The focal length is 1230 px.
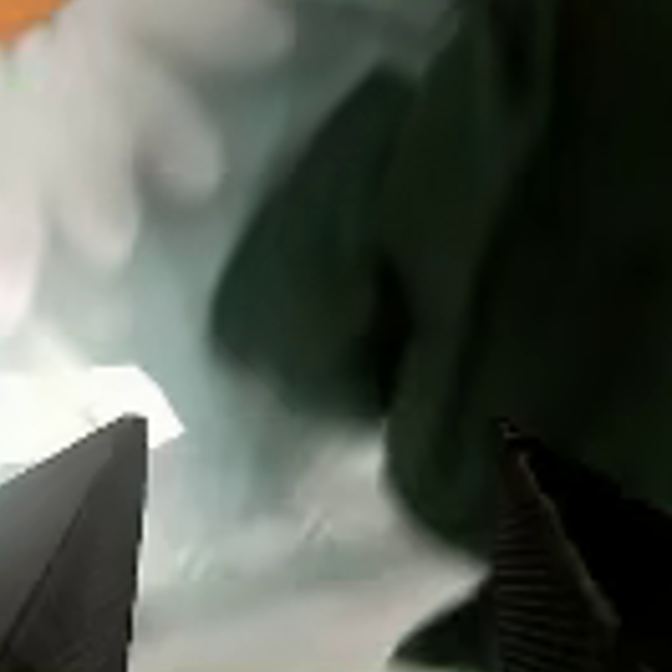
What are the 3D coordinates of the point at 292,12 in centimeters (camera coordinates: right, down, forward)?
(-0.7, -5.5, 20.7)

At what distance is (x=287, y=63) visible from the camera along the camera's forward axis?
0.211 m

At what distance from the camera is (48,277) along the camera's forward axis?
0.640ft

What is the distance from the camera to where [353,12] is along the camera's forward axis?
216mm

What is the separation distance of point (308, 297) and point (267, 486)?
43 millimetres

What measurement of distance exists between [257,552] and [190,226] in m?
0.085

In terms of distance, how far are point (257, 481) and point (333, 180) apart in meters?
0.066

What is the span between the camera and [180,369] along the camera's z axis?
22.5 centimetres

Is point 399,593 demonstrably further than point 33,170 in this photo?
Yes

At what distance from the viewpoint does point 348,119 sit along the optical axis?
0.742 feet

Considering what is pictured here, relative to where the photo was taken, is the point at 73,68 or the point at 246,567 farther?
the point at 246,567

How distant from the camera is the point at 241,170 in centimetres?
21.4

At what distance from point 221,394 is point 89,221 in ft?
0.171

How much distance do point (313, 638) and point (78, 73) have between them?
0.533ft

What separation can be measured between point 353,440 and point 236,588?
4.0 cm

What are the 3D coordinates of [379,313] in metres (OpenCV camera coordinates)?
(0.009, -0.005, 0.254)

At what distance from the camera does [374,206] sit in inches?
9.42

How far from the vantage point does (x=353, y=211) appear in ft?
0.781

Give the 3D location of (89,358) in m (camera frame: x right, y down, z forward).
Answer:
(-0.042, 0.004, 0.209)

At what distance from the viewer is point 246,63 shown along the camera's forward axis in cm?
20.4
